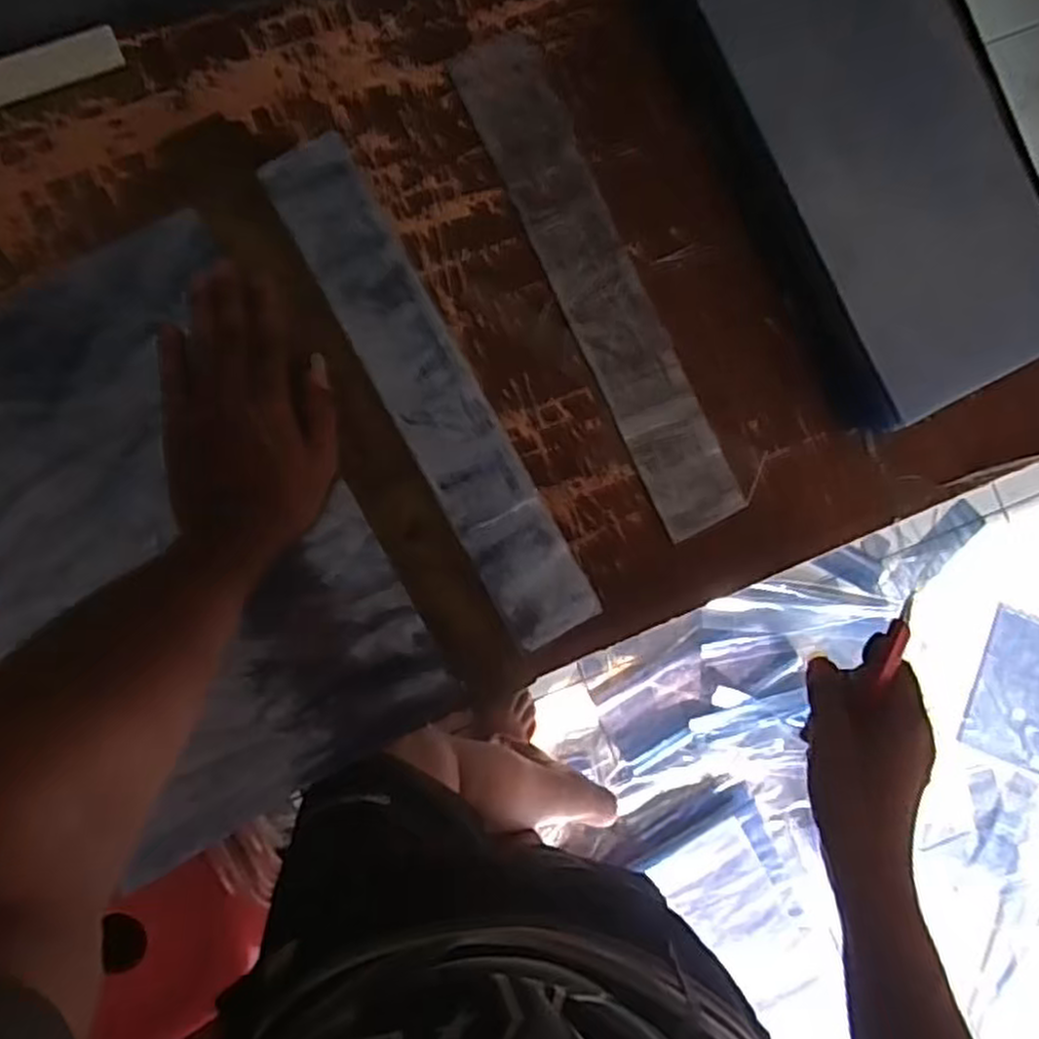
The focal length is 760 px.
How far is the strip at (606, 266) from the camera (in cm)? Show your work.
Endpoints: (485, 44), (713, 526)
Actual span ~ 38.4 cm
Span in the image = sqrt((713 - 485)**2 + (526 - 44)**2) = 533 px
Distance from the camera = focal length * actual span / span in the image = 760 * 38.4 / 533 = 54.8 cm
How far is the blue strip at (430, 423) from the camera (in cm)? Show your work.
Endpoints: (294, 149), (565, 634)
Actual span ~ 38.7 cm
Span in the image = sqrt((565 - 294)**2 + (634 - 149)**2) = 556 px
Distance from the camera = focal length * actual span / span in the image = 760 * 38.7 / 556 = 52.9 cm
